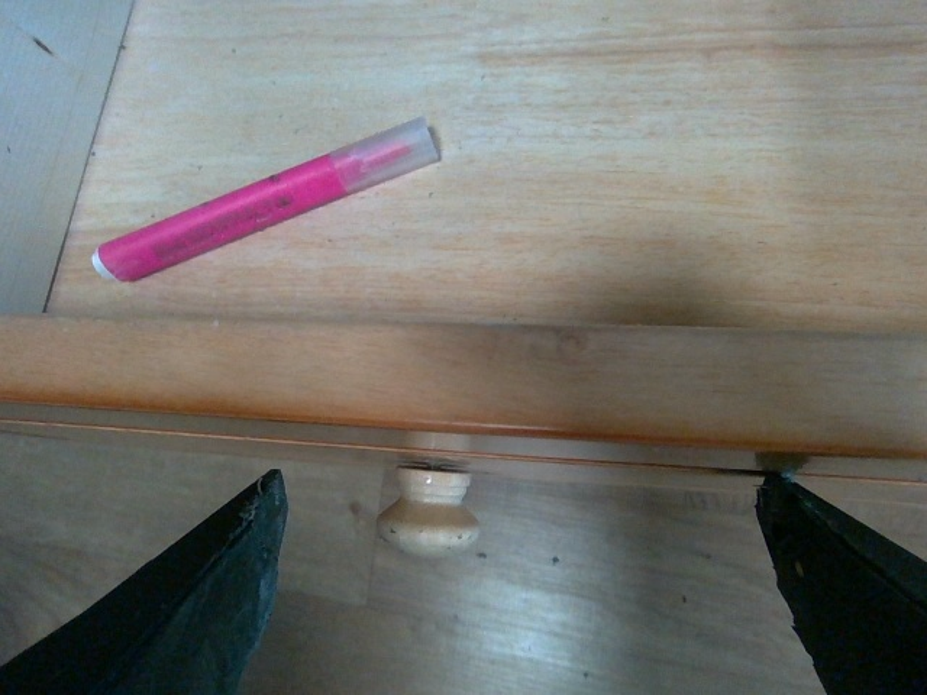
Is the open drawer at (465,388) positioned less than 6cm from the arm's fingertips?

Yes.

